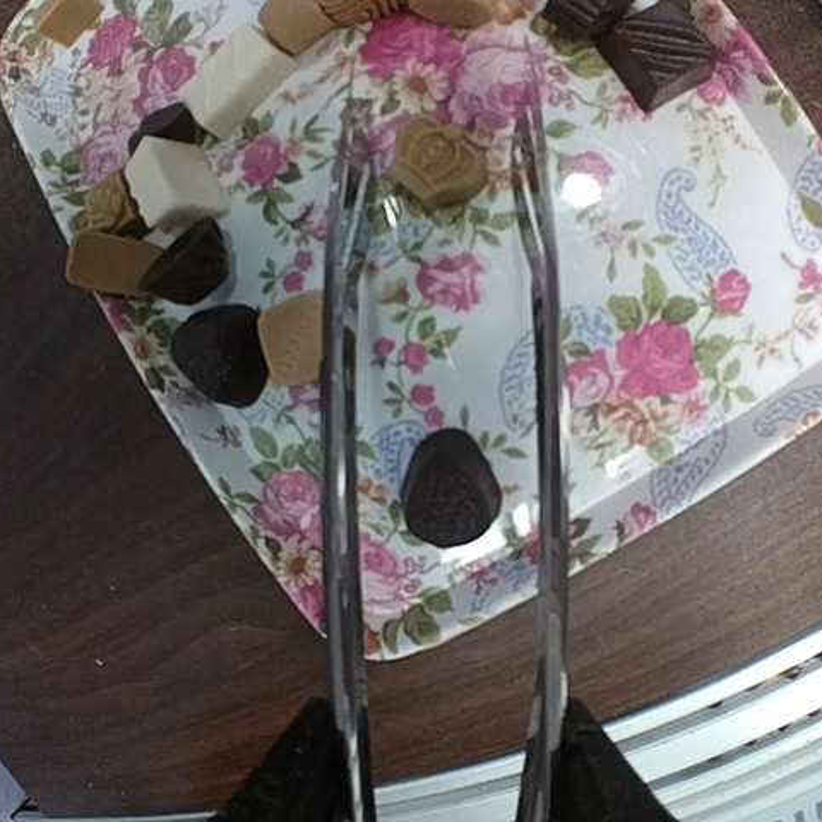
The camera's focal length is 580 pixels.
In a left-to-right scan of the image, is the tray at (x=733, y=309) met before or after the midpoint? after
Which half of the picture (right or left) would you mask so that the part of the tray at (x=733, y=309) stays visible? left
